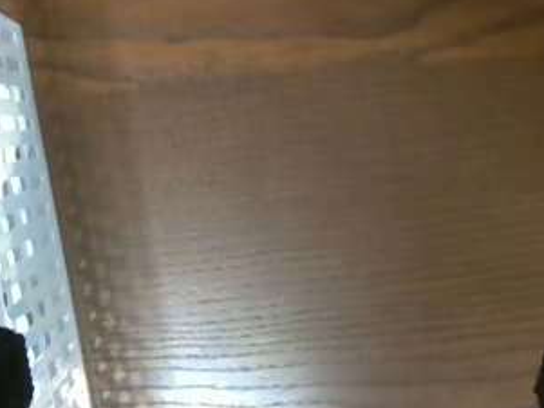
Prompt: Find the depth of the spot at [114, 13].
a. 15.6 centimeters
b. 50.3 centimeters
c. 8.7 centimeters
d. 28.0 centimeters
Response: d

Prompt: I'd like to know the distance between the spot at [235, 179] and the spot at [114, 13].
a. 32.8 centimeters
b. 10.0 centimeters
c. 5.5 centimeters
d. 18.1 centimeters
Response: b

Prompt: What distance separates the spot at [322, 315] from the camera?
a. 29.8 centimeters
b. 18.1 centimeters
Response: a

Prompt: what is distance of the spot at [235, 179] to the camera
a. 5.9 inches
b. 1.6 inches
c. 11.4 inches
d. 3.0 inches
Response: c

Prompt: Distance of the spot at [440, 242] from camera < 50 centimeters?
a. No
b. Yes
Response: b

